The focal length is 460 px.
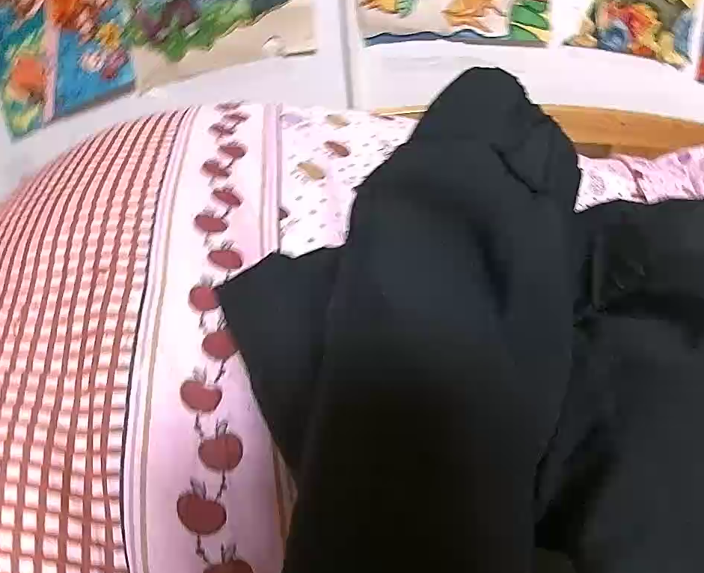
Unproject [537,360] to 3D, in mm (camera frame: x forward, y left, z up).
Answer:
(118, -50, -19)

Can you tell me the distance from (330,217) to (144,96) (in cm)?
47.5

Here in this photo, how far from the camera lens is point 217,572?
0.14 m

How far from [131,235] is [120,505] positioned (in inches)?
5.43

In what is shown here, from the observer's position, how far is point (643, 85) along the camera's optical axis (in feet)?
1.92

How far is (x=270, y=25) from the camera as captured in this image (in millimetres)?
544

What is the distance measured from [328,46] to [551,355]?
1.891 feet

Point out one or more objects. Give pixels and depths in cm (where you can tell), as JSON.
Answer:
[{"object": "red-checked cover", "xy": [8, 401]}, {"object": "pink apple-print sheet", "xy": [307, 177], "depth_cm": 30.2}]

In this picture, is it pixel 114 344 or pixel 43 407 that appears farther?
pixel 114 344

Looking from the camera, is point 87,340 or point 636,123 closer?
point 87,340

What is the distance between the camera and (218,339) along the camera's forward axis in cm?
20.2

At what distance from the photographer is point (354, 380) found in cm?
10.5

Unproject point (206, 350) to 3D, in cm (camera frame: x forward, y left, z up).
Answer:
(19.8, 6.5, -2.5)

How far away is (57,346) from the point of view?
0.18m

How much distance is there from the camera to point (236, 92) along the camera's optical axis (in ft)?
1.96

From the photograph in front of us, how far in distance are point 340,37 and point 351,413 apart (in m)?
0.59

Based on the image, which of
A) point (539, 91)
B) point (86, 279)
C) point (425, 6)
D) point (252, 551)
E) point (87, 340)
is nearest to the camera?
point (252, 551)

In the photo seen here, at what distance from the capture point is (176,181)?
26.2 cm
